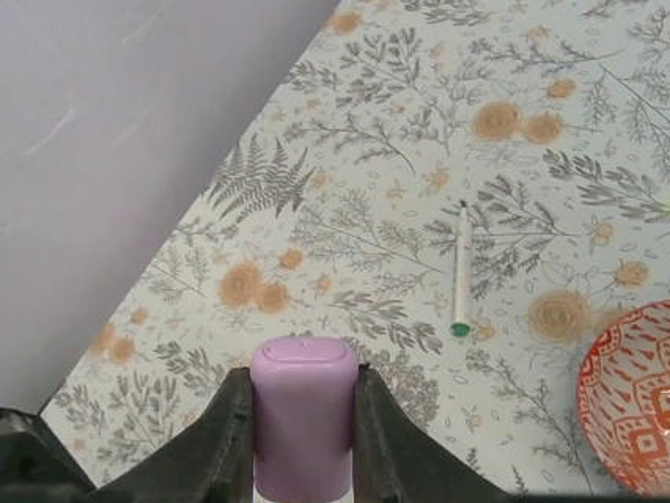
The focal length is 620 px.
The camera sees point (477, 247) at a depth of 48 centimeters.
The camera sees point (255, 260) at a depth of 57 centimeters.
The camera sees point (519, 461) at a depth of 40 centimeters.
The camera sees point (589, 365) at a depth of 36 centimeters.
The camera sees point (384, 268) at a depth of 51 centimeters.
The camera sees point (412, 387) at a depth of 45 centimeters.
